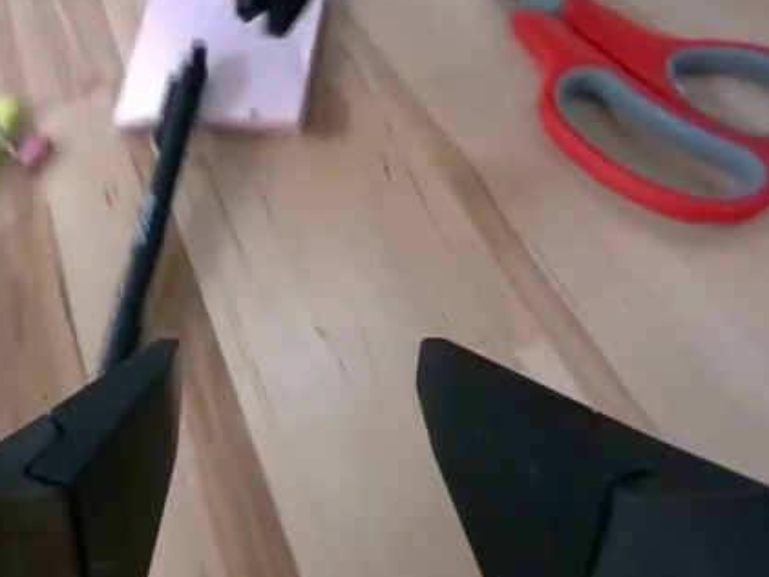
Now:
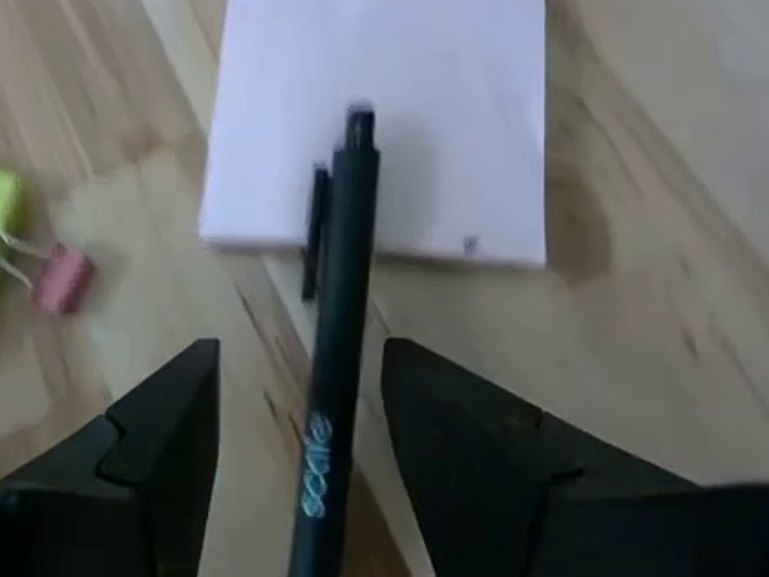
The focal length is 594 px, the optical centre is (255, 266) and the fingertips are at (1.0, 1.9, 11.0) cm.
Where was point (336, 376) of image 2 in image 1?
[161, 171]
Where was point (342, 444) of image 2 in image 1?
[162, 208]
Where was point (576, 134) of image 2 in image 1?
[340, 67]
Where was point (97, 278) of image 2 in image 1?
[53, 151]
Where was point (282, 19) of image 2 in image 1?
[175, 11]
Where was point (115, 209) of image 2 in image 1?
[71, 117]
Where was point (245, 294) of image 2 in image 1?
[134, 157]
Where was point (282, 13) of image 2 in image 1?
[176, 9]
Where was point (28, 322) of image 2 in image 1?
[12, 178]
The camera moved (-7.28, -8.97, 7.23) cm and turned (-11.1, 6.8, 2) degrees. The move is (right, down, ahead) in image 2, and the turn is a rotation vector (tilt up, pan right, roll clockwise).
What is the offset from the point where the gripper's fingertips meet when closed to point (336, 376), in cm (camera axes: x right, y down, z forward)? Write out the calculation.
In image 1: (161, 171)
Lens distortion: small
With the camera's turn undone = (161, 171) rotated by (11.1, -6.8, -2) degrees = (74, 48)
Parallax in y = 48 - 376 = -328 px
Pixels from centre = 48 - 266 = -218 px
Depth = (focal length × move down - pixels from centre × move ahead) / parallax = (594 × (-8.97) - (-218) × 7.23) / (-328) = (-5328.18 - (-1576.14)) / (-328) = -3752.04 / (-328) = 11.4 cm
Right of the camera = (x - centre x) × depth / focal length = (336 - 255) × 11.4 / 594 = 1.6 cm
Down from the camera = (y - centre y) × depth / focal length = (376 - 266) × 11.4 / 594 = 2.1 cm
From the fingertips = (right, down, depth) - fingertips = (1.6, 2.1, 11.4) - (1.0, 1.9, 11.0) = (0.6, 0.2, 0.4) cm
Between the fingers? yes
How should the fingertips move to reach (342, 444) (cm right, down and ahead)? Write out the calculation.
In image 1: (162, 208)
Lens distortion: small
With the camera's turn undone = (162, 208) rotated by (11.1, -6.8, -2) degrees = (78, 90)
Parallax in y = 90 - 444 = -354 px
Pixels from centre = 90 - 266 = -176 px
Depth = (focal length × move down - pixels from centre × move ahead) / parallax = (594 × (-8.97) - (-176) × 7.23) / (-354) = (-5328.18 - (-1272.48)) / (-354) = -4055.7 / (-354) = 11.5 cm
Right of the camera = (x - centre x) × depth / focal length = (342 - 255) × 11.5 / 594 = 1.7 cm
Down from the camera = (y - centre y) × depth / focal length = (444 - 266) × 11.5 / 594 = 3.4 cm
From the fingertips = (right, down, depth) - fingertips = (1.7, 3.4, 11.5) - (1.0, 1.9, 11.0) = (0.7, 1.5, 0.5) cm
Between the fingers? maybe
